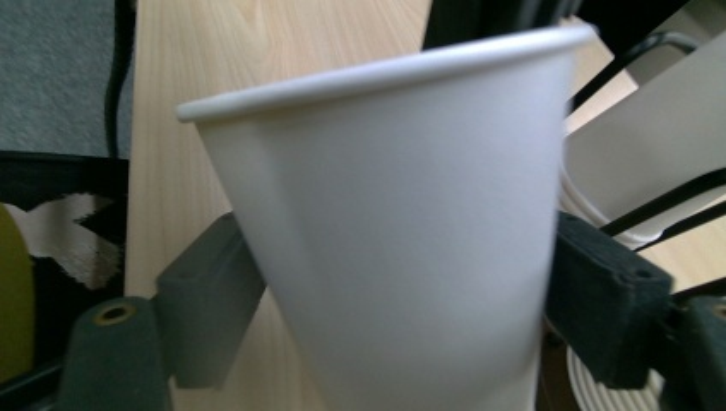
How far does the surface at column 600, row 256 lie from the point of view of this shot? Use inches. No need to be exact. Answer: The surface at column 600, row 256 sits about 3 in away.
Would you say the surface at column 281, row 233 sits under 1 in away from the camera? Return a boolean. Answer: false
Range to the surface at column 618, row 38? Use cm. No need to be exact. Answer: I'd estimate 114 cm.
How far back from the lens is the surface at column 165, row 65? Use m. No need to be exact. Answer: Somewhere near 0.22 m.
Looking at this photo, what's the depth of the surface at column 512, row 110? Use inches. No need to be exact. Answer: 2 in or so.
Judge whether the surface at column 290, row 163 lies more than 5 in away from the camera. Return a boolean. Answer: false
